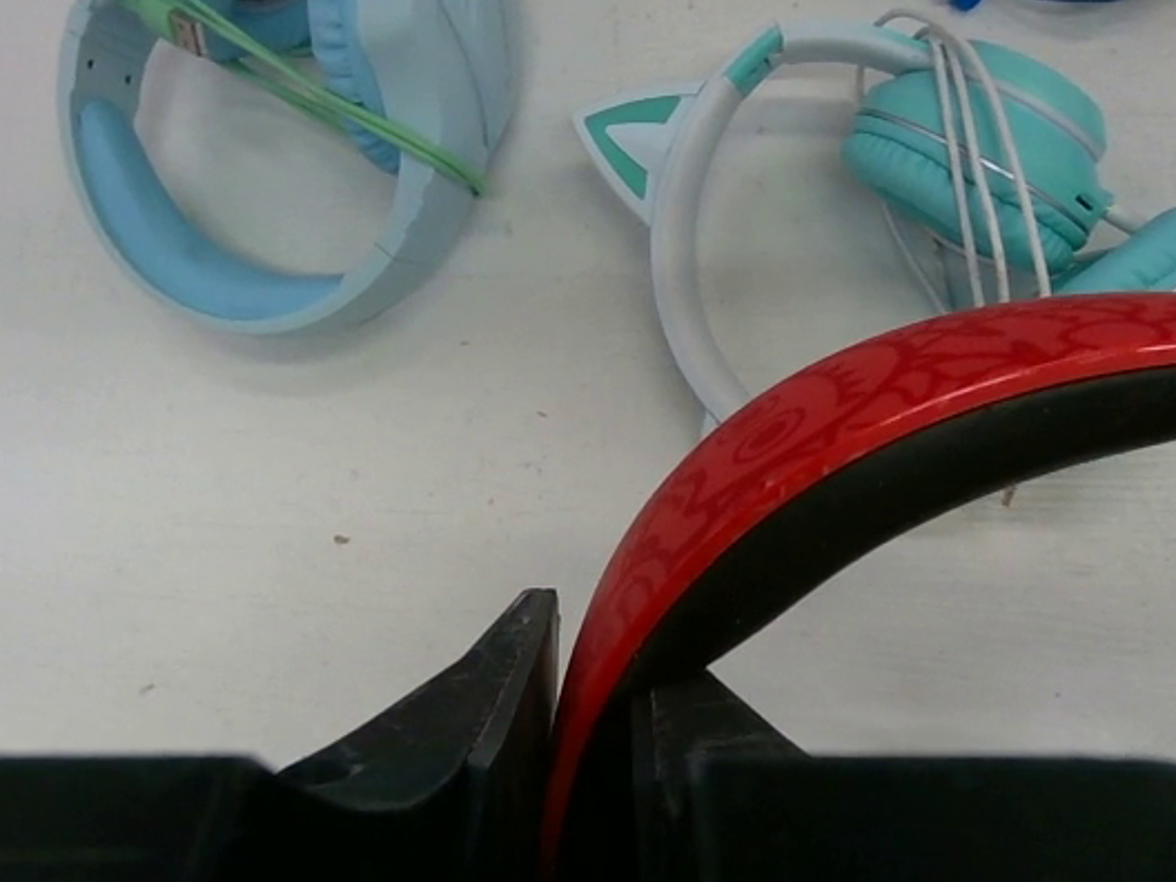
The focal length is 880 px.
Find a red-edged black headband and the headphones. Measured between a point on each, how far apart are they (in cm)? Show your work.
Red-edged black headband: at (952, 408), depth ≈ 9.0 cm
Headphones: at (413, 50), depth ≈ 29.7 cm
Gap in the image plane ≈ 18.3 cm
Depth gap = 29.7 − 9.0 = 20.7 cm
Distance = √(gap in the image plane² + depth gap²) = √(18.3² + 20.7²) = 27.6 cm
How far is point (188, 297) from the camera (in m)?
0.358
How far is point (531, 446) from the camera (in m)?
0.371
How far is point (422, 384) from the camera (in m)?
0.381
